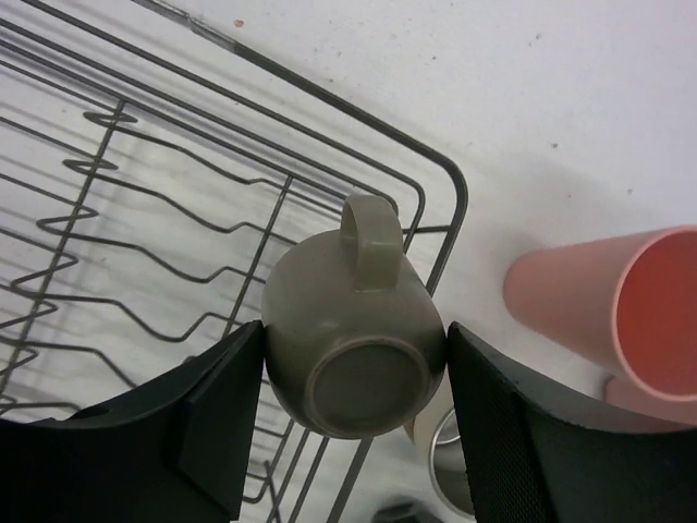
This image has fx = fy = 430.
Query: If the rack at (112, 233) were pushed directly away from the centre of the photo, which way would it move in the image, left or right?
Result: left
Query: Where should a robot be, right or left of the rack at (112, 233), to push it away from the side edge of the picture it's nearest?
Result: left
